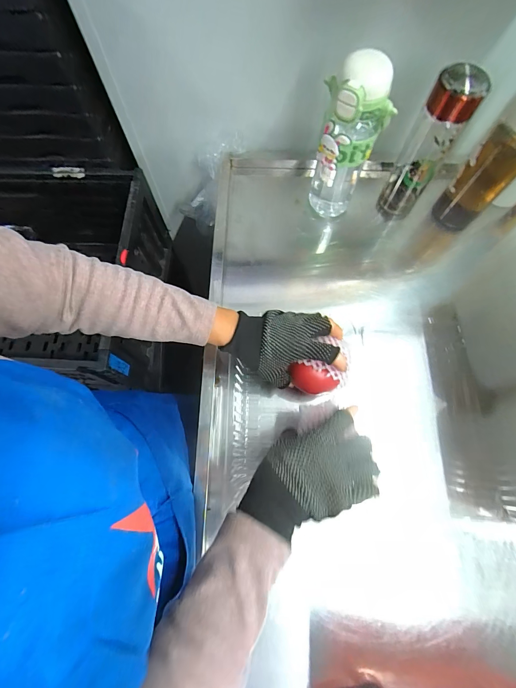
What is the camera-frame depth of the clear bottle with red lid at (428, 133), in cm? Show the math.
Edges: (476, 65), (379, 212)
Physical size parallel to the image plane ≈ 27.9 cm
Apparent size = √((476 - 379)² + (212 - 65)²) = 176 px
Focal length ≈ 300 px
Depth = focal length · physical size / apparent size = 300 · 27.9 / 176 = 47.6 cm
